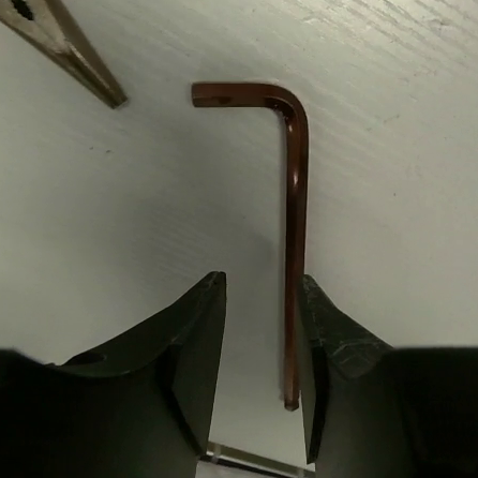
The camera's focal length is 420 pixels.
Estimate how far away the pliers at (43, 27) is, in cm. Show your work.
True span ≈ 1.6 cm
Opposite edges: (31, 43), (62, 3)
Span in the image = √((62 - 31)² + (43 - 3)²) = 51 px
Distance from the camera = focal length · true span / span in the image = 420 · 1.6 / 51 = 13.2 cm
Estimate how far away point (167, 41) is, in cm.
13.9
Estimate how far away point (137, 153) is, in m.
0.16
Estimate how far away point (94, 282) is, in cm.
18.1
